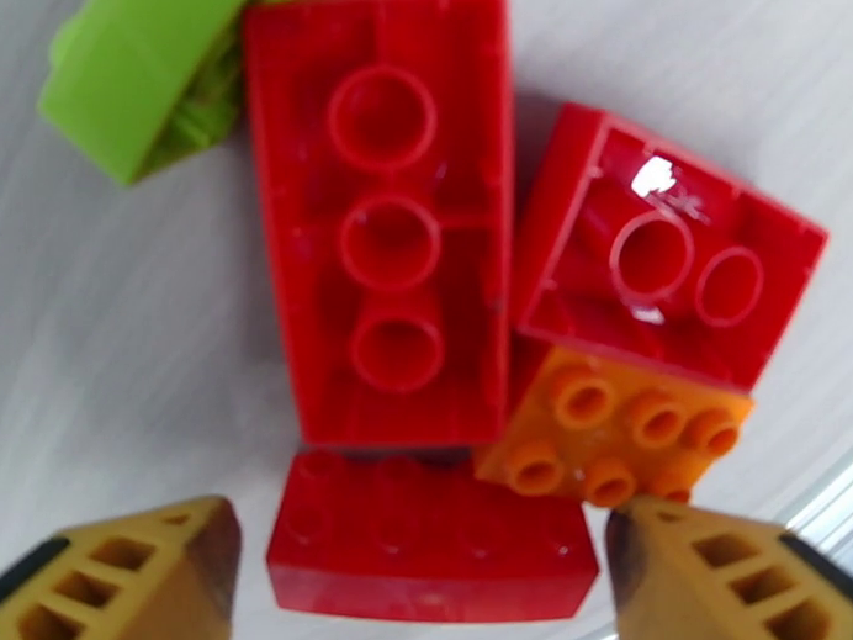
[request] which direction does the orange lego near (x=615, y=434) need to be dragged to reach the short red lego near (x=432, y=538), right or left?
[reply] left
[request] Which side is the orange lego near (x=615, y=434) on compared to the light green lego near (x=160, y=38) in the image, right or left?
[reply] right
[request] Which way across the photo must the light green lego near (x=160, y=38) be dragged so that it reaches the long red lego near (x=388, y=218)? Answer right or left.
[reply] right
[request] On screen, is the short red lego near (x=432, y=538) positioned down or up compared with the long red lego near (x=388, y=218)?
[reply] down
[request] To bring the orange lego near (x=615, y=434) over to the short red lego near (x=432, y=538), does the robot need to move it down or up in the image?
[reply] down
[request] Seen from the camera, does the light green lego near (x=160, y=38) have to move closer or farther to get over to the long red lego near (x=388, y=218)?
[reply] farther
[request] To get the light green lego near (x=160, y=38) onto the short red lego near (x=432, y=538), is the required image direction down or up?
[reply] down
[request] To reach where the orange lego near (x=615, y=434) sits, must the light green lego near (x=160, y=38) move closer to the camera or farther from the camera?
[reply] farther
